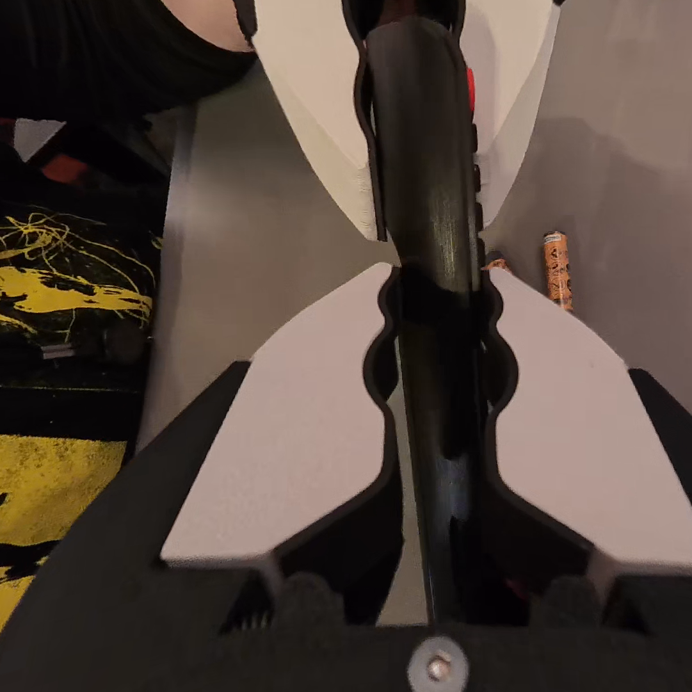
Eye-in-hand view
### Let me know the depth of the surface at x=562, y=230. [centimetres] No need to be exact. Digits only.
22

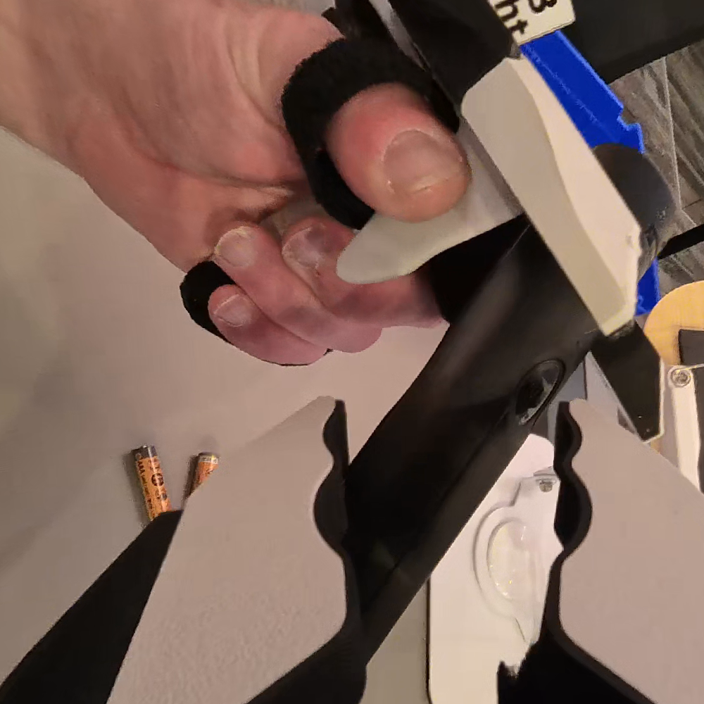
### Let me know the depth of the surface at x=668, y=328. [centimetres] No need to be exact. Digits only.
33

